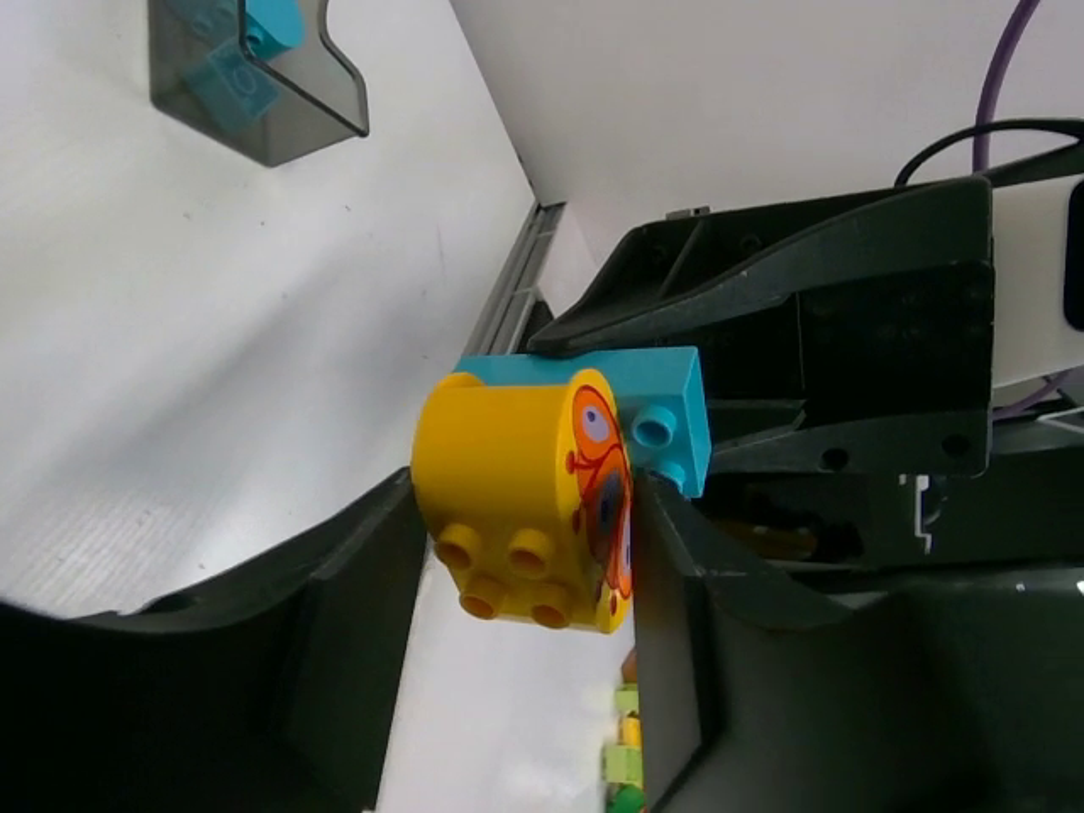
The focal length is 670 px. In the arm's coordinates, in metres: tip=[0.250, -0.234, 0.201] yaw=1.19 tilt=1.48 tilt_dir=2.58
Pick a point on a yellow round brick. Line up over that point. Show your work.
Yellow round brick: at (517, 500)
Where the gripper would land: (36, 576)
Offset right in the image ≈ -0.019 m (as if seen from straight overhead; perspective puts the point's pixel right of the landing spot)
Offset up in the image ≈ -0.012 m (as if seen from straight overhead; perspective puts the point's pixel above the landing spot)
Image right, in the arm's axes = (cos(yaw), sin(yaw)) = (cos(1.19), sin(1.19)) = (0.372, 0.928)
Image up, in the arm's axes = (-sin(yaw), cos(yaw)) = (-0.928, 0.372)
Move = offset right × image right + offset up × image up = -0.019 × (0.372, 0.928) + (-0.012) × (-0.928, 0.372) = (0.004, -0.022) m
Target = tip + move = (0.250, -0.234) + (0.004, -0.022) = (0.254, -0.256) m
Length of the move = √(0.004² + (-0.022)²) = 0.022 m
Lined up before moving (within 0.02 m)? 0.022 ≥ 0.02, so no
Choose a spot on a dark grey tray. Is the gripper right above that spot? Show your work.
Dark grey tray: at (331, 102)
Where the gripper would land: (36, 576)
Offset right in the image ≈ 0.028 m
Offset up in the image ≈ 0.243 m
Image right, in the arm's axes = (cos(yaw), sin(yaw)) = (cos(1.19), sin(1.19)) = (0.372, 0.928)
Image up, in the arm's axes = (-sin(yaw), cos(yaw)) = (-0.928, 0.372)
Move = offset right × image right + offset up × image up = 0.028 × (0.372, 0.928) + 0.243 × (-0.928, 0.372) = (-0.215, 0.116) m
Target = tip + move = (0.250, -0.234) + (-0.215, 0.116) = (0.035, -0.118) m
Length of the move = √((-0.215)² + 0.116²) = 0.244 m
Lined up (within 0.02 m)? 0.244 ≥ 0.02, so no
